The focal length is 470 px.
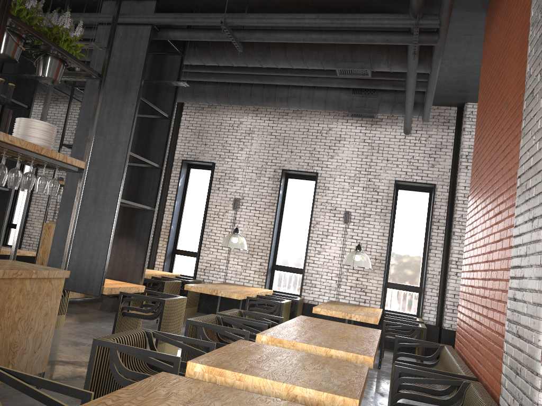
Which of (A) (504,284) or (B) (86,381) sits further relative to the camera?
(A) (504,284)

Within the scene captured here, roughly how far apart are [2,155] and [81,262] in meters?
2.31

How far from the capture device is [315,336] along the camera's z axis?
442cm

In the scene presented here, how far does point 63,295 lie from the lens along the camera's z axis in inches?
263

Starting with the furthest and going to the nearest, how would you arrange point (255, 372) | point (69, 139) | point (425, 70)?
1. point (69, 139)
2. point (425, 70)
3. point (255, 372)

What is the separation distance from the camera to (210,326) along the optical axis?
4433 millimetres

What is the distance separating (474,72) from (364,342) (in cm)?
551

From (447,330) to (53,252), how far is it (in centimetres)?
683

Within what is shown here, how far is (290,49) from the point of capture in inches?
269

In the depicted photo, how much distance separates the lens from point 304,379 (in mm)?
2747

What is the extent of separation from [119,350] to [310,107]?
6.59 m

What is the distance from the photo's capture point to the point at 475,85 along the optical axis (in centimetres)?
843

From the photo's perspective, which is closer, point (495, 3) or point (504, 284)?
point (504, 284)

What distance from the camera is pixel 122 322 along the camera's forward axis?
235 inches

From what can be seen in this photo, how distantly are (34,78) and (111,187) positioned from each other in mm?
2769

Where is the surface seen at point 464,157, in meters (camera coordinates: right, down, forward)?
(3.77, -0.70, 9.12)

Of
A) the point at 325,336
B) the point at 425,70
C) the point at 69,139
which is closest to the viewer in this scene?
the point at 325,336

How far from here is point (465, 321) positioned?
5021mm

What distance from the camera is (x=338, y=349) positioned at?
390 centimetres

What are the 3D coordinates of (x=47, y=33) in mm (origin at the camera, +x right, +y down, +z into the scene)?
(-1905, -1371, 4008)

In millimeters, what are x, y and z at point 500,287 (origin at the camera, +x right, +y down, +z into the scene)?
(1728, 706, 3526)

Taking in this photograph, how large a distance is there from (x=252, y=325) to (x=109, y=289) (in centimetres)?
193
